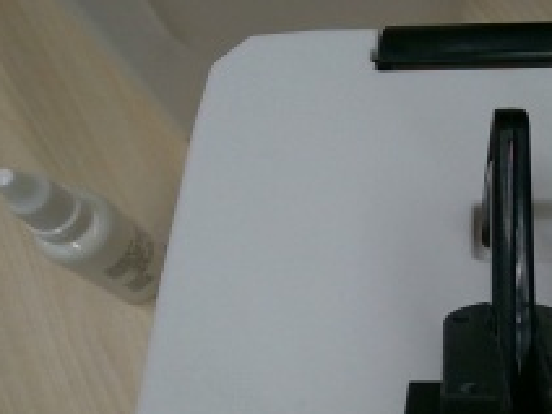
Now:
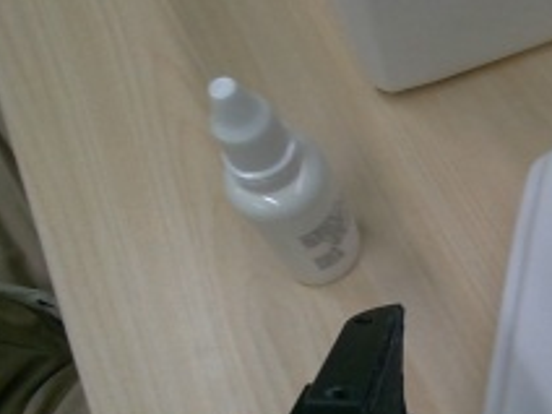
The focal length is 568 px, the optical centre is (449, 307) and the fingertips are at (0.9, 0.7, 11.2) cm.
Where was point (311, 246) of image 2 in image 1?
[117, 276]
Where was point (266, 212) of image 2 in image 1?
[71, 256]
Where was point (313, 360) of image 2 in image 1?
[139, 362]
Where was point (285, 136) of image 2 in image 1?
[70, 198]
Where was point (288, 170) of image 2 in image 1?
[80, 223]
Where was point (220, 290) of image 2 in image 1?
[59, 311]
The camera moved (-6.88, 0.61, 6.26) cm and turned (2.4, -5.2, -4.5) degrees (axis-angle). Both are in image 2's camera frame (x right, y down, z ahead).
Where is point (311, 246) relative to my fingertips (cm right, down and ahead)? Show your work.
In image 1: (117, 276)
Lens distortion: small
Without the rotation = (117, 276) rotated by (-2.4, 5.2, 4.5) degrees = (186, 278)
Shift in x = 186 - 311 = -125 px
Pixels from centre = 186 - 449 = -263 px
Depth = (focal length * move right - pixels from centre * move ahead) / shift = (568 * (-6.88) - (-263) * 6.26) / (-125) = (-3907.84 - (-1646.38)) / (-125) = -2261.46 / (-125) = 18.1 cm
Right of the camera = (x - centre x) * depth / focal length = (311 - 449) * 18.1 / 568 = -4.4 cm
Down from the camera = (y - centre y) * depth / focal length = (246 - 307) * 18.1 / 568 = -1.9 cm
From the fingertips = (right, down, depth) - fingertips = (-4.4, -1.9, 18.1) - (0.9, 0.7, 11.2) = (-5.3, -2.6, 6.9) cm
Would closing now pinch that exact spot? no
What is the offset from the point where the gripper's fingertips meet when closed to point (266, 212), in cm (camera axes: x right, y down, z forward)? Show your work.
In image 1: (71, 256)
Lens distortion: small
Without the rotation = (71, 256) rotated by (-2.4, 5.2, 4.5) degrees = (146, 256)
Shift in x = 146 - 266 = -120 px
Pixels from centre = 146 - 449 = -303 px
Depth = (focal length * move right - pixels from centre * move ahead) / shift = (568 * (-6.88) - (-303) * 6.26) / (-120) = (-3907.84 - (-1896.78)) / (-120) = -2011.06 / (-120) = 16.8 cm
Right of the camera = (x - centre x) * depth / focal length = (266 - 449) * 16.8 / 568 = -5.4 cm
Down from the camera = (y - centre y) * depth / focal length = (212 - 307) * 16.8 / 568 = -2.8 cm
From the fingertips = (right, down, depth) - fingertips = (-5.4, -2.8, 16.8) - (0.9, 0.7, 11.2) = (-6.3, -3.5, 5.6) cm
Would closing now pinch that exact spot? no
